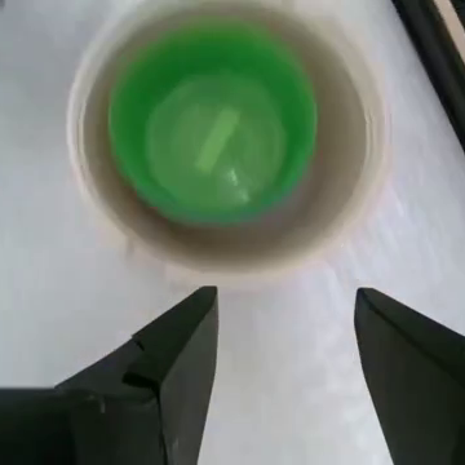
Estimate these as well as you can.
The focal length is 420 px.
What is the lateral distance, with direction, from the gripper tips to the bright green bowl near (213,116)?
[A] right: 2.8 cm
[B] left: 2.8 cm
B
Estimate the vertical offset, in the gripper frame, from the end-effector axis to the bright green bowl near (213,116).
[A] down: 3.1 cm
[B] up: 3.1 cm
B
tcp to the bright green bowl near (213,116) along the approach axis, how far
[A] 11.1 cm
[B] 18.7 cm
B
